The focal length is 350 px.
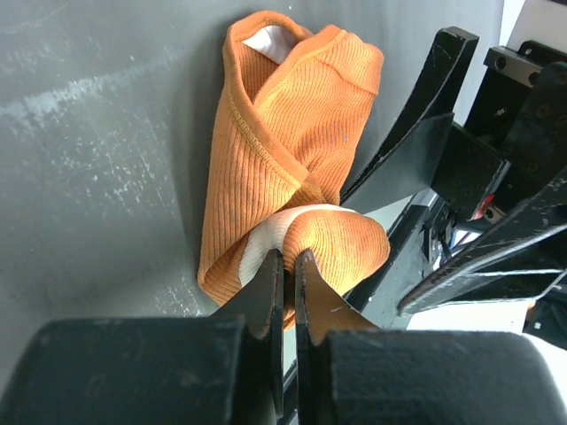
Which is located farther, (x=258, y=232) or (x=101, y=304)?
(x=258, y=232)

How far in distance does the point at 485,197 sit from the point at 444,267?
67 mm

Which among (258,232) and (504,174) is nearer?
(258,232)

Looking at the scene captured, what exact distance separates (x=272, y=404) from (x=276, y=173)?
74 mm

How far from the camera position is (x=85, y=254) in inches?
4.05

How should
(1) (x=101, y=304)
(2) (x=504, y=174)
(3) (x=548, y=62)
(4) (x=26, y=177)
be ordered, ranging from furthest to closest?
(2) (x=504, y=174) > (3) (x=548, y=62) > (1) (x=101, y=304) > (4) (x=26, y=177)

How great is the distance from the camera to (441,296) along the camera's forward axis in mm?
168

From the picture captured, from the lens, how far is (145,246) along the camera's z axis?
0.119 metres

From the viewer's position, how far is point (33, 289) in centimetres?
9.3

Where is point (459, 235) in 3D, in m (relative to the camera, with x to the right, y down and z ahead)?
(0.238, 0.030, 0.477)

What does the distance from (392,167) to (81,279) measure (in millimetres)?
167

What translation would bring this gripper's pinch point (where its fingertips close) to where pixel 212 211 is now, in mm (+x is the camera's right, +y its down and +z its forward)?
(-29, -20, -21)

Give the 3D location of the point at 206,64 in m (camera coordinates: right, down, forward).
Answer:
(-0.029, -0.054, 0.124)

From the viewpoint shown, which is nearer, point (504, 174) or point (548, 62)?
point (548, 62)

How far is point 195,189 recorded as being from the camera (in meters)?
0.131

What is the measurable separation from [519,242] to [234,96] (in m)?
0.131

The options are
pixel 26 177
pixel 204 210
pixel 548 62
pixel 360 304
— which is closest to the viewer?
pixel 26 177

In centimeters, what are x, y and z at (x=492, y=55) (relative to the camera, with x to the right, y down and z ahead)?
(10.7, -8.3, 18.0)

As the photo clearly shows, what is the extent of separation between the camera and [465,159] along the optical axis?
0.205m

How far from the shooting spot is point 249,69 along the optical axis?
13.7 centimetres

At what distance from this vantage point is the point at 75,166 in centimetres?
9.6

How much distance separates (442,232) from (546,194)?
28.4 centimetres

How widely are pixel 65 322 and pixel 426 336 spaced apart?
36 mm

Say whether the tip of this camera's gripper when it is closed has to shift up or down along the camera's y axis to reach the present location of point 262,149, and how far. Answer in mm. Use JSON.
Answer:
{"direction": "up", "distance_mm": 41}

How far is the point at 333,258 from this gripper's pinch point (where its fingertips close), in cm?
2.0

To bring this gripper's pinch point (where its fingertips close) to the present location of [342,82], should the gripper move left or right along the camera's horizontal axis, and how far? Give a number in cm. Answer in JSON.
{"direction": "right", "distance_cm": 2.4}

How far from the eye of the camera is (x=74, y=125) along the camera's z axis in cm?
9.4
